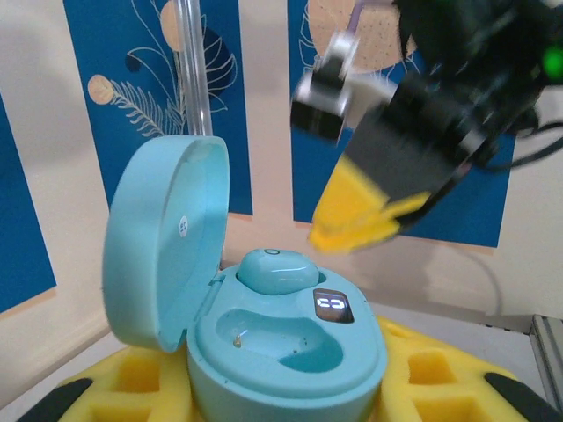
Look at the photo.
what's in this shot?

An open light blue earbud case with one earbud in it, between yellow gripper fingers, with a blurry second gripper above and blue floral panels on the wall behind.

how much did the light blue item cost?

can't tell from the photo

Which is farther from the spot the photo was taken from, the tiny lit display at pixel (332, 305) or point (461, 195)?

The more distant is point (461, 195).

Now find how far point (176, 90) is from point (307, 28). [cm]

31.9 centimeters or so.

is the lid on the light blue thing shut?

No, it's standing open.

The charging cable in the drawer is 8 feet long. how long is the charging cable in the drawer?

8 feet

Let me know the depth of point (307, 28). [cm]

It's about 67.2 centimeters away.

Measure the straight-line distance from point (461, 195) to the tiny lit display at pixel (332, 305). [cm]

Close to 64.7 centimeters.

